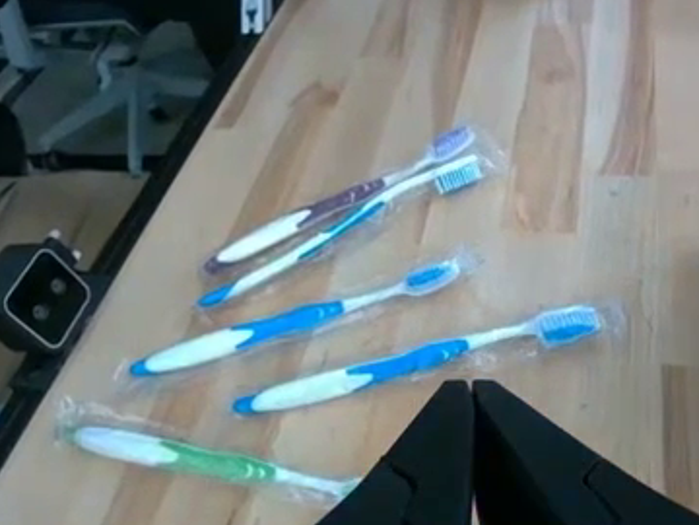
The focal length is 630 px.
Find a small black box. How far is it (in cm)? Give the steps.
Pixel: (41, 296)
Edges: (1, 340), (68, 252)
Span in pixels = √((68 − 1)² + (340 − 252)²) = 111 px
True span ≈ 5.9 cm
Distance from the camera = focal length × true span / span in pixels = 630 × 5.9 / 111 = 33.5 cm
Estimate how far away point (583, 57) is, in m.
0.449
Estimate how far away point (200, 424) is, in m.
0.315
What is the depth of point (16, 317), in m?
0.322
